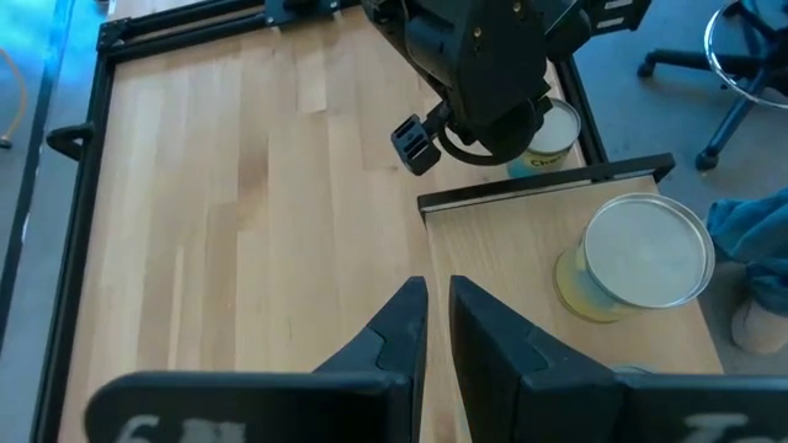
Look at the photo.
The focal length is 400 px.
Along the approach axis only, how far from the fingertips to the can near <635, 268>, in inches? 4.3 in.
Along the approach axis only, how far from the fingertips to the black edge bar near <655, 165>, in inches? 8.7 in.
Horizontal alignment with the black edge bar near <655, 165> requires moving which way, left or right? Right.
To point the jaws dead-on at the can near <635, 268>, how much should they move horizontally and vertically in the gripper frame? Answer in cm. 12.7 cm to the right and 4.6 cm down.
